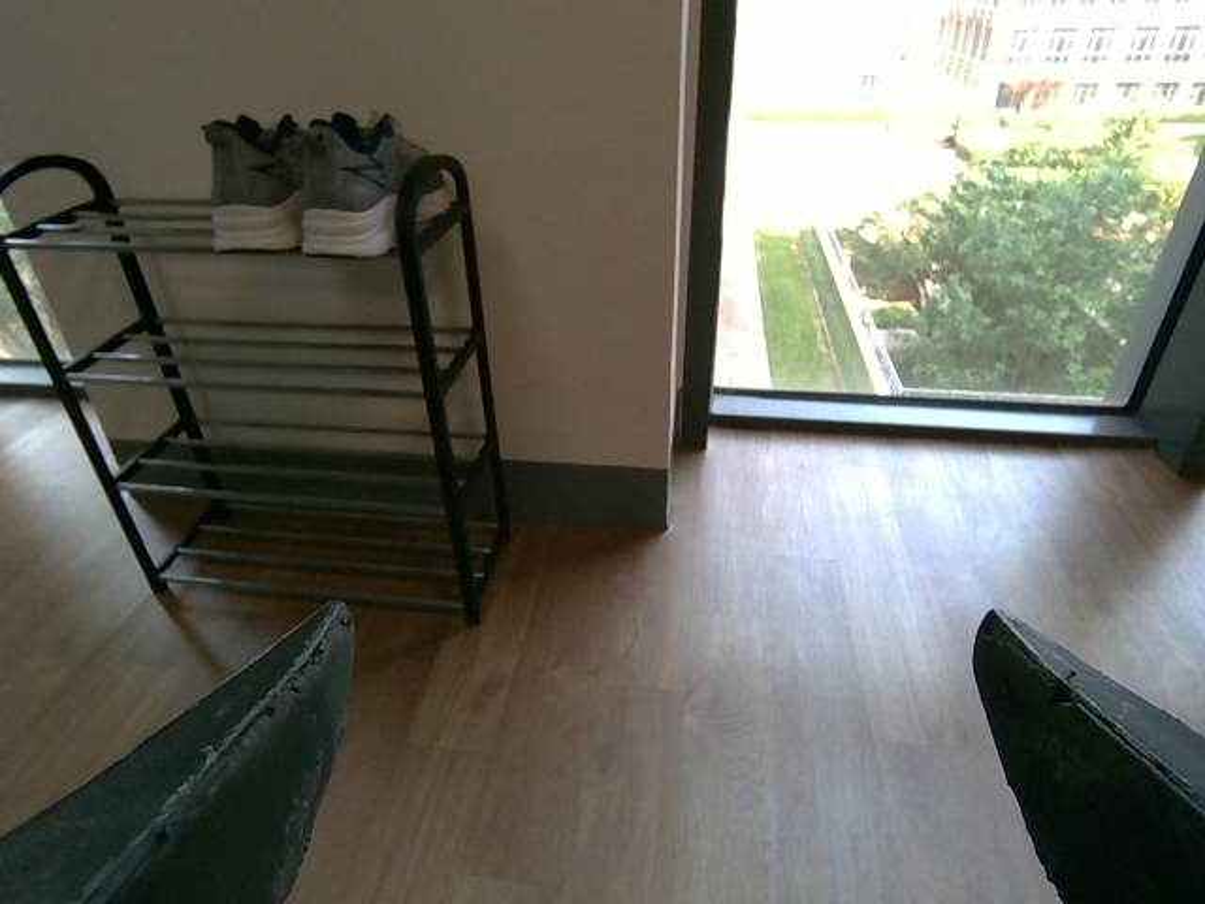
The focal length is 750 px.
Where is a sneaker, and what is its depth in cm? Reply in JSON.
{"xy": [257, 161], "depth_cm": 75.7}
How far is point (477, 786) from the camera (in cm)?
82.4
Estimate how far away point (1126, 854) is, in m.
0.074
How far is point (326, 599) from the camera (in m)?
1.064
